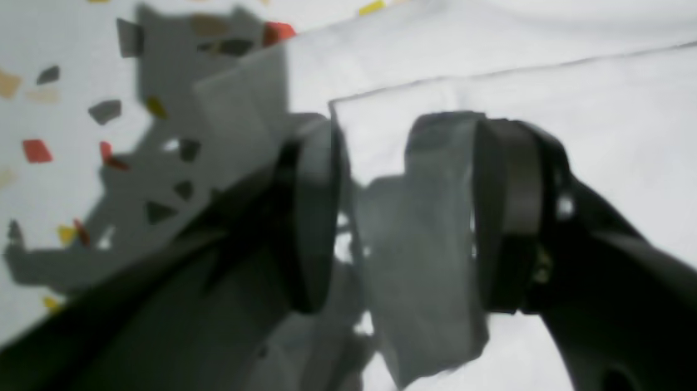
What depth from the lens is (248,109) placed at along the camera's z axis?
0.156m

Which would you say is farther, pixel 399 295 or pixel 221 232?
pixel 399 295

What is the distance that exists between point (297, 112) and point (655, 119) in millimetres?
123

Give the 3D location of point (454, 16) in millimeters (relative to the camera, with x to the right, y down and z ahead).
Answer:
(35, -59, 143)

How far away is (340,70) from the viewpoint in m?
0.151

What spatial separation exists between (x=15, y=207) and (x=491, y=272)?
0.163 meters

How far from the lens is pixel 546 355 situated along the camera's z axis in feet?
0.521

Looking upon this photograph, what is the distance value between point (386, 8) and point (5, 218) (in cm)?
14.6

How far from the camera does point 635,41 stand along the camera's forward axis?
13.7 cm

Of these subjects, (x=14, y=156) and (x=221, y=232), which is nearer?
(x=221, y=232)

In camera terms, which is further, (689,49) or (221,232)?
(689,49)

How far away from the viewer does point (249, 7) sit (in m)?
0.151

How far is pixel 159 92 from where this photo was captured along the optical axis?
159 millimetres

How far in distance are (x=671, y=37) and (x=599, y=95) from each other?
0.031 metres

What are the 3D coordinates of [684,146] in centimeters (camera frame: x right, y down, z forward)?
(11.8, -1.7, 14.2)

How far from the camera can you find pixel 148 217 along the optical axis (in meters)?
0.165

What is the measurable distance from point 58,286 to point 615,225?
0.582 ft

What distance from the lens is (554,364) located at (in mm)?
159

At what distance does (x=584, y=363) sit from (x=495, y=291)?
0.020m

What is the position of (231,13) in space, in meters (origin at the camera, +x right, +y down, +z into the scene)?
(-0.037, -0.059, 0.152)

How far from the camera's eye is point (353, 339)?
0.544ft
